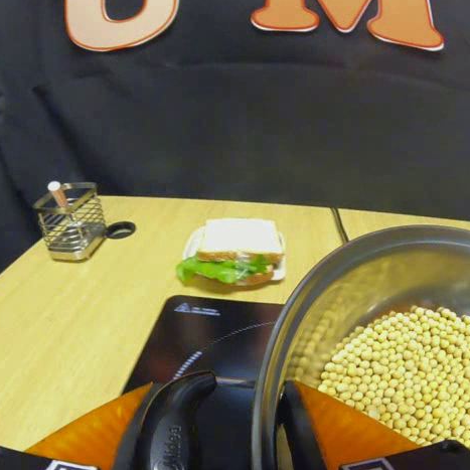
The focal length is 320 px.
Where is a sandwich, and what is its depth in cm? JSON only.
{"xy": [239, 253], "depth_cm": 41.3}
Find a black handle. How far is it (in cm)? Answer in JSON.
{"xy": [167, 439], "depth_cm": 8.8}
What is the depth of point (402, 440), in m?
0.070
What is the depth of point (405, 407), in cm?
14.1
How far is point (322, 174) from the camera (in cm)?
62.3
